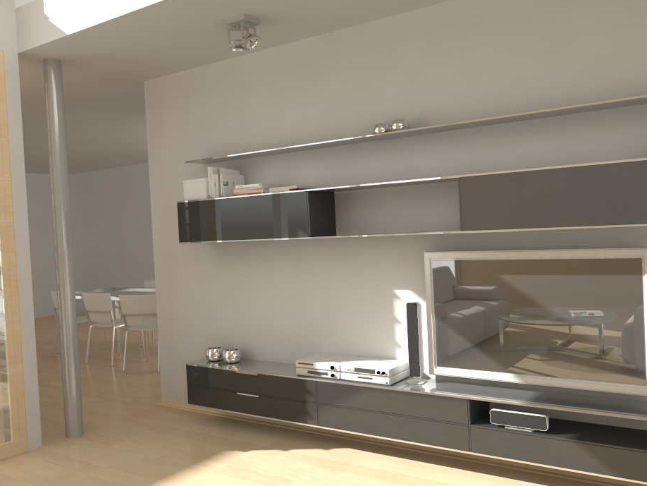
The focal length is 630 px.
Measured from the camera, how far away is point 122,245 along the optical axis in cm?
1146

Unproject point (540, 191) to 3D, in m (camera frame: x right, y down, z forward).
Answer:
(1.08, -0.26, 3.10)

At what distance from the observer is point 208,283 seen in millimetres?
4886

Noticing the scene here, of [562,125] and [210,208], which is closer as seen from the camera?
[562,125]

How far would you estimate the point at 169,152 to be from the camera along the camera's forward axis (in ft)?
16.6

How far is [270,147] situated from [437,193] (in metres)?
1.34

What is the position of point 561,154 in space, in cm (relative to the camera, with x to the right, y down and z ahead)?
(127, -47, 333)

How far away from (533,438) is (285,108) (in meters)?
2.64

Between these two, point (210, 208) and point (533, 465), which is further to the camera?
point (210, 208)

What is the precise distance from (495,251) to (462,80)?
1.01 m

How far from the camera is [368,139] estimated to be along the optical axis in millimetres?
3878

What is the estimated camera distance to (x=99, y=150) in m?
9.15

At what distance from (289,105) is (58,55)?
1639 mm

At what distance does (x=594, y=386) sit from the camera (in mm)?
3195

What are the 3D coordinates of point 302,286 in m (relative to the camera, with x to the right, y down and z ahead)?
(-0.15, 0.30, 4.36)

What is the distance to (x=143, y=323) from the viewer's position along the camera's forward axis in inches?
260

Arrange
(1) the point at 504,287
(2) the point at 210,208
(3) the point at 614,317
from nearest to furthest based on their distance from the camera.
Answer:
(3) the point at 614,317 < (1) the point at 504,287 < (2) the point at 210,208

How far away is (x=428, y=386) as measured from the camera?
3.63m

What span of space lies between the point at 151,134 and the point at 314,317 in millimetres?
2142

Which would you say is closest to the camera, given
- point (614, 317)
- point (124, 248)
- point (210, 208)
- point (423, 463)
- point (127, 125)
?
point (614, 317)

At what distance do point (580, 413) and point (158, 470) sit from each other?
8.08 feet

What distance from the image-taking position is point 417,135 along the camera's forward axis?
3795 mm

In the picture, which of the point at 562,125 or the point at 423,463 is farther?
the point at 423,463
